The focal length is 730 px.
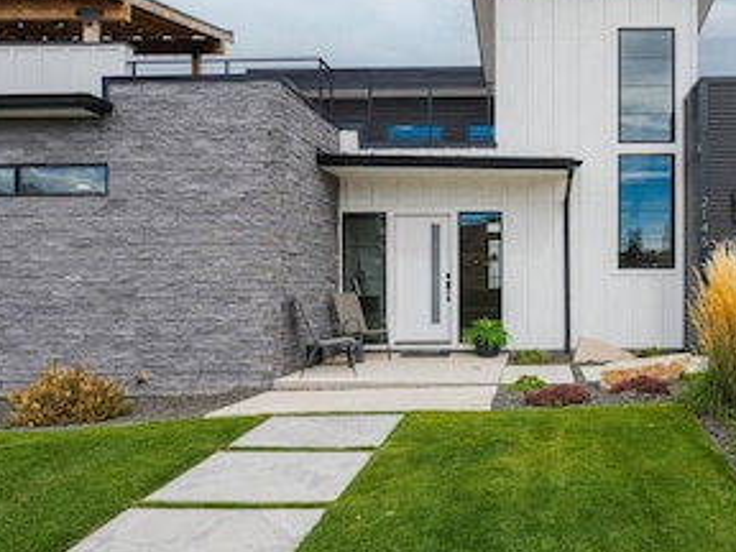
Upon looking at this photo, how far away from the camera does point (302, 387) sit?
8971mm

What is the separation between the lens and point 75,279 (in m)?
9.74

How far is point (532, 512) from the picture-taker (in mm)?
4023

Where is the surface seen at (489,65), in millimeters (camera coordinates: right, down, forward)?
(2686, -4516, 15700)

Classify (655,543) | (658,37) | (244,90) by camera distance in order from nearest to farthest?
(655,543) → (244,90) → (658,37)

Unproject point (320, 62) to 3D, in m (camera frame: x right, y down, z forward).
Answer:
(-0.68, -3.59, 12.97)

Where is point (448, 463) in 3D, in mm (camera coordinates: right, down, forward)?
(593, 1340, 5146)

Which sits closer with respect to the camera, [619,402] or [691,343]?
[619,402]

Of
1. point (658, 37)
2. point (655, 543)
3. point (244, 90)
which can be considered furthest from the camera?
point (658, 37)

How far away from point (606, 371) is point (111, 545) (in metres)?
5.69

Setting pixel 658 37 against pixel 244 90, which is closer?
pixel 244 90

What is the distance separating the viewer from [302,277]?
10158 millimetres

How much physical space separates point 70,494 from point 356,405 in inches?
121

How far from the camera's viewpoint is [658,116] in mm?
11202

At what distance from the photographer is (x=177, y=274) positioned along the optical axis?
943 cm

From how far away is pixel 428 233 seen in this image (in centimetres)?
1169

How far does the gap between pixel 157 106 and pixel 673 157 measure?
748 cm

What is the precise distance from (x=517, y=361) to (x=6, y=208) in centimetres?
673

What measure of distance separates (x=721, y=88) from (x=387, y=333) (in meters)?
6.26

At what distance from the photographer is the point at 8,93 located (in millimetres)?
9943

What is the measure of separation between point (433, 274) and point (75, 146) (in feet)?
16.7

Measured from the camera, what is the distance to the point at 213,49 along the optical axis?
43.5 feet
